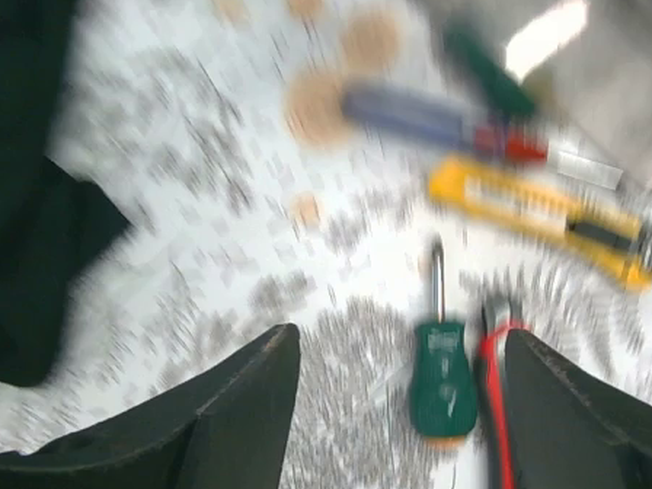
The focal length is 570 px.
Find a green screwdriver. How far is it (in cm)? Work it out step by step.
Location: (441, 396)
Edge pixels: (443, 251), (443, 444)
Apparent span = 444 − 251 = 193 px
Real span ≈ 9.5 cm
Depth = focal length × real span ÷ apparent span = 570 × 9.5 ÷ 193 = 28.1 cm
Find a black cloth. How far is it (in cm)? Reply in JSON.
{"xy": [31, 223], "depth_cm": 25.4}
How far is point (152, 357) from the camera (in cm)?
28.1
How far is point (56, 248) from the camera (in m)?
0.26
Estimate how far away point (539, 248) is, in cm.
29.7
